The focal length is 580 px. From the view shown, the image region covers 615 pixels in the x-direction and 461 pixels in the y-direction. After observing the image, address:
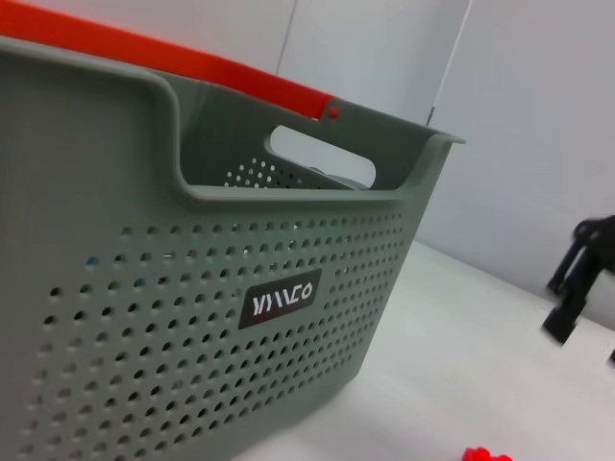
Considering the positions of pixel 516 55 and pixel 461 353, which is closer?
pixel 461 353

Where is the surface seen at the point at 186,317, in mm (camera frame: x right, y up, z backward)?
(-46, -34, -237)

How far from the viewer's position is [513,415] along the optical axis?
0.471 metres

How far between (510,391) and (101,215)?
43.2 cm

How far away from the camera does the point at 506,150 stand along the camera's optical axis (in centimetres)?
85.5

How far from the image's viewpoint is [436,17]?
2.624ft

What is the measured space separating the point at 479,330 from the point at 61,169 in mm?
546

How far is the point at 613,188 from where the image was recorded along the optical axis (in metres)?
0.791

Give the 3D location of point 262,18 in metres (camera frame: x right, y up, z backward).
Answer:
(-0.036, 0.204, -0.556)

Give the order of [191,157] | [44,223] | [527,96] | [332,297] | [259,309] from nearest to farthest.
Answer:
[44,223]
[259,309]
[332,297]
[191,157]
[527,96]

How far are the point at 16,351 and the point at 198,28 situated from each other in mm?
383

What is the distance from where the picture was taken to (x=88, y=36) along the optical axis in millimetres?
427

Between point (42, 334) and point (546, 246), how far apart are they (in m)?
0.783

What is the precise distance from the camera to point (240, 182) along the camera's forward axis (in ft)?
1.716

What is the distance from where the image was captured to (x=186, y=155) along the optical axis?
0.526 m

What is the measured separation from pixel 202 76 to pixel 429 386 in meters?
0.324

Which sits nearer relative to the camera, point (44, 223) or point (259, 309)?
point (44, 223)

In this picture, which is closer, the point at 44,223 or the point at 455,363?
the point at 44,223

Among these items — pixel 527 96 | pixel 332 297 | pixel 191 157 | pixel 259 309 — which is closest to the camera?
pixel 259 309

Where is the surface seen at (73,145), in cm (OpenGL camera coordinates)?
(-6.5, 2.6, -16.9)

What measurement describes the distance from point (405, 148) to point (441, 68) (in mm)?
488

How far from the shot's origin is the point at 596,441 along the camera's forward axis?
0.472m

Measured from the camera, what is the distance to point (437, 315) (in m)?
0.638
